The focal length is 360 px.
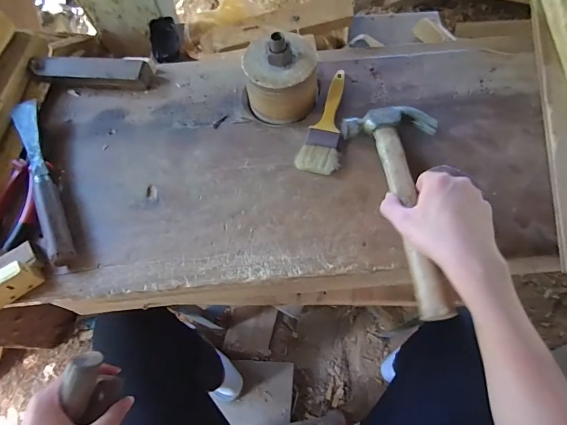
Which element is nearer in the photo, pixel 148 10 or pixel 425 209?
pixel 425 209

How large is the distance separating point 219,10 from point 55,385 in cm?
66.8

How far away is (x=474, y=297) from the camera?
347 millimetres

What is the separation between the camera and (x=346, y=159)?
49.2cm

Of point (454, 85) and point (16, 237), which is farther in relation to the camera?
point (454, 85)

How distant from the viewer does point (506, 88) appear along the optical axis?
528mm

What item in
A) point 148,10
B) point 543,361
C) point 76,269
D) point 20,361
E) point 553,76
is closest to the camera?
point 543,361

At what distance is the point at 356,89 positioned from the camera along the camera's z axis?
1.793ft

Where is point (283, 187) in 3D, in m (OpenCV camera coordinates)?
(0.001, -0.035, 0.491)

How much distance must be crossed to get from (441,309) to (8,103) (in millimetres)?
670

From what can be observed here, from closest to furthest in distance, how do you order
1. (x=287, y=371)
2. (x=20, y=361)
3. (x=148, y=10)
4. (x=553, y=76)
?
(x=553, y=76) < (x=148, y=10) < (x=287, y=371) < (x=20, y=361)

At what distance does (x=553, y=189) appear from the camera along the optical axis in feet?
1.473

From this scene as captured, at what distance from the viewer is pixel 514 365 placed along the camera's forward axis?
1.113ft

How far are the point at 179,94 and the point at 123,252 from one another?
263mm

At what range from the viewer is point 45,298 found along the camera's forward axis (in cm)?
45.4

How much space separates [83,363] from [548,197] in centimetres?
57.8

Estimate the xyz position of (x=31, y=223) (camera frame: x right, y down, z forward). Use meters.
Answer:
(-0.339, 0.015, 0.483)

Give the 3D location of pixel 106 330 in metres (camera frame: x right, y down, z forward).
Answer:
(-0.317, 0.211, 0.642)

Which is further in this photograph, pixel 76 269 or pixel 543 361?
pixel 76 269

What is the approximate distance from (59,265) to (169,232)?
0.141 meters

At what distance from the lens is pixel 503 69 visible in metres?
0.542

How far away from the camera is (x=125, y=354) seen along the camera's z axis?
65.7 centimetres

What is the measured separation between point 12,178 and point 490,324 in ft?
2.063
